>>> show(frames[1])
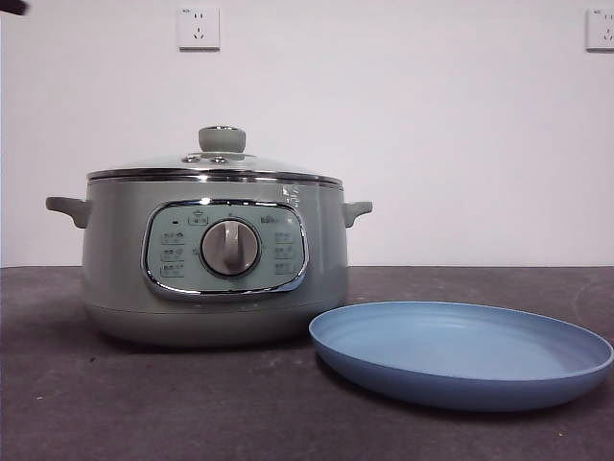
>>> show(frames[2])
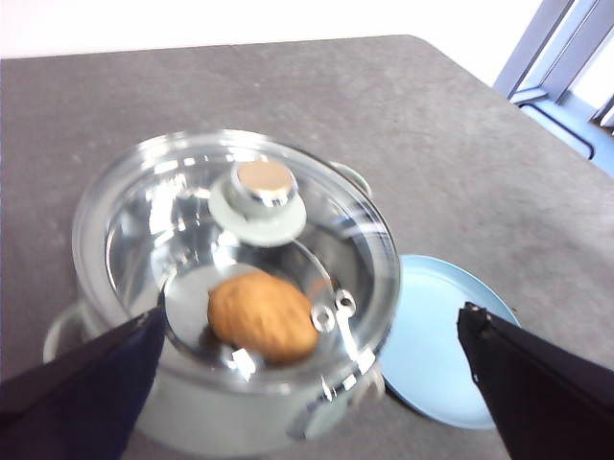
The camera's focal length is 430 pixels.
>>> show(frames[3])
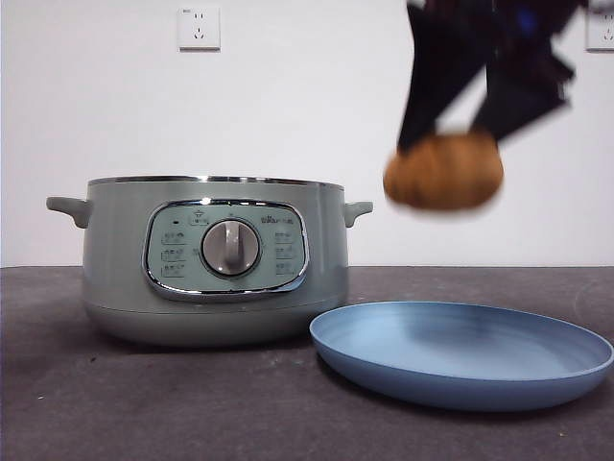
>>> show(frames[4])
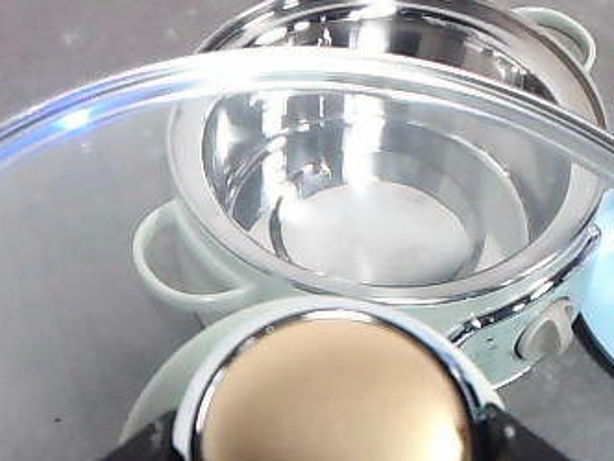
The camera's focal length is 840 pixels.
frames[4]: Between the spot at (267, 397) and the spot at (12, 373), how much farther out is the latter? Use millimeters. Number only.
400
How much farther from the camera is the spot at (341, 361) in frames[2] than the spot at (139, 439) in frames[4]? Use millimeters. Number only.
170
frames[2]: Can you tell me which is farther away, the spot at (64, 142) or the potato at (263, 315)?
spot at (64, 142)
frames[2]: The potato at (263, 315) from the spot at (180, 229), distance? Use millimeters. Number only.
122
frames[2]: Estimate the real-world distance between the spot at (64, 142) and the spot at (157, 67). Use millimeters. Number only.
232
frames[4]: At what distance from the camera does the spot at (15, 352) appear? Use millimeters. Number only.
520
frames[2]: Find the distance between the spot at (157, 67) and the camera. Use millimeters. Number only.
697
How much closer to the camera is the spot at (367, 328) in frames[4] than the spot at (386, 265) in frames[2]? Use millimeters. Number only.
235
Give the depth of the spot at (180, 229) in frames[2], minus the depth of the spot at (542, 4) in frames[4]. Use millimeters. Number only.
-330
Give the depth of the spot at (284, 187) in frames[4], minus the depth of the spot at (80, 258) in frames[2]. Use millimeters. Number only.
185
